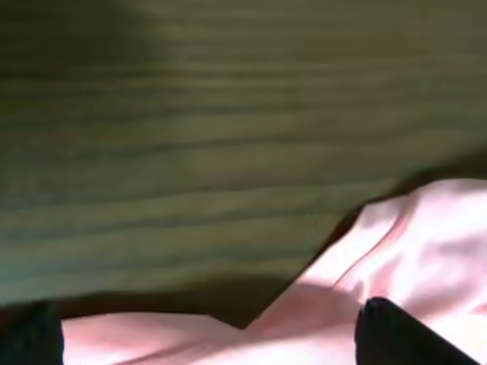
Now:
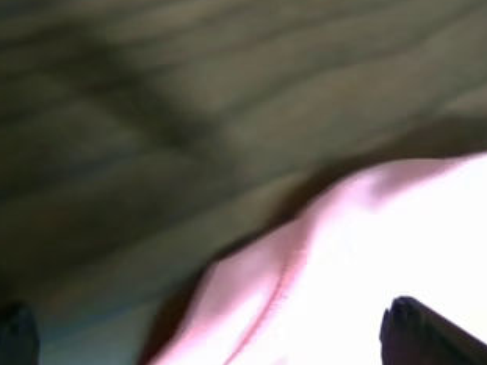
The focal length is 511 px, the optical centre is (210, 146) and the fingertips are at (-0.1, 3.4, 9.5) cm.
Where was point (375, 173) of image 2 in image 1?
[455, 181]
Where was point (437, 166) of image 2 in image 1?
out of view
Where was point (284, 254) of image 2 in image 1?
[402, 210]
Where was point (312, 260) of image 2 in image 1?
[414, 220]
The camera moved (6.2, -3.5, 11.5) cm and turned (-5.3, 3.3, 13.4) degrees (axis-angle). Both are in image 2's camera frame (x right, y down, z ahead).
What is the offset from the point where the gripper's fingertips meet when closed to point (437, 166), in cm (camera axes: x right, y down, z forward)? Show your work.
Same point in image 1: out of view, so can't triangulate
Estimated depth ≈ 15.9 cm
Right of the camera = (x - centre x) * depth / focal length = (437 - 210) * 15.9 / 511 = 7.1 cm
Down from the camera = (y - centre y) * depth / focal length = (166 - 146) * 15.9 / 511 = 0.6 cm
From the fingertips = (right, down, depth) - fingertips = (7.1, 0.6, 15.9) - (-0.1, 3.4, 9.5) = (7.2, -2.8, 6.4) cm
Between the fingers? no
